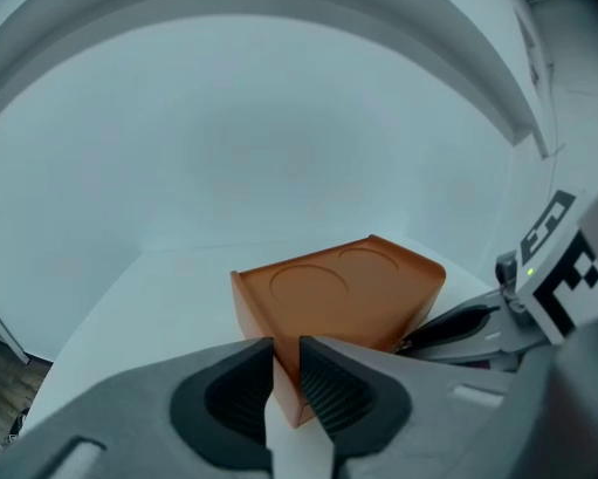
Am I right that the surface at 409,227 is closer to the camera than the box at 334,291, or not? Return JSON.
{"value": false}
